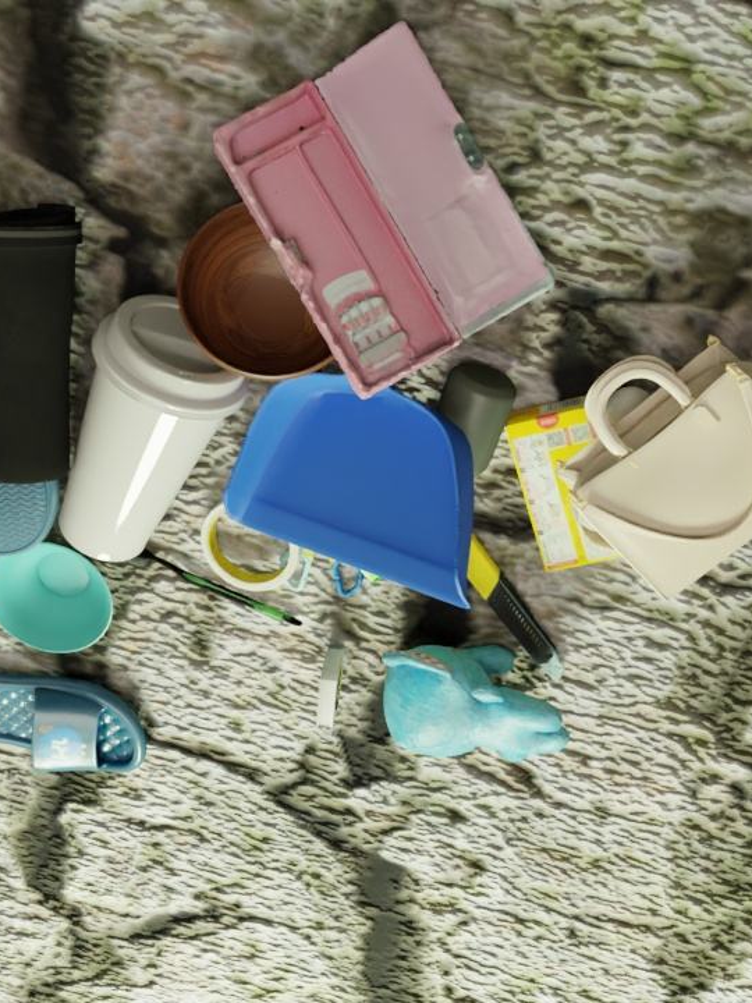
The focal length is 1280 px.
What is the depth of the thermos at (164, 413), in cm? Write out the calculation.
Opposite edges: (193, 338), (60, 532)
Actual size across the view: about 20.0 cm
Apparent size = sqrt((193 - 60)^2 + (532 - 338)^2) = 235 px
Depth = focal length * actual size / apparent size = 1280 * 20.0 / 235 = 108.9 cm
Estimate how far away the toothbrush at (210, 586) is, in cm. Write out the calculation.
Opposite edges: (140, 554), (299, 625)
Actual size across the view: about 16.5 cm
Apparent size = sqrt((299 - 140)^2 + (625 - 554)^2) = 174 px
Depth = focal length * actual size / apparent size = 1280 * 16.5 / 174 = 121.4 cm
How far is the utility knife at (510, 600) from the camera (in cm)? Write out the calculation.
Opposite edges: (468, 552), (559, 679)
Actual size across the view: about 14.4 cm
Apparent size = sqrt((559 - 468)^2 + (679 - 552)^2) = 156 px
Depth = focal length * actual size / apparent size = 1280 * 14.4 / 156 = 118.2 cm
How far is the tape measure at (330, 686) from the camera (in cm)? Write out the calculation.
Opposite edges: (335, 646), (323, 726)
Actual size across the view: about 7.7 cm
Apparent size = sqrt((335 - 323)^2 + (726 - 646)^2) = 81 px
Depth = focal length * actual size / apparent size = 1280 * 7.7 / 81 = 121.7 cm
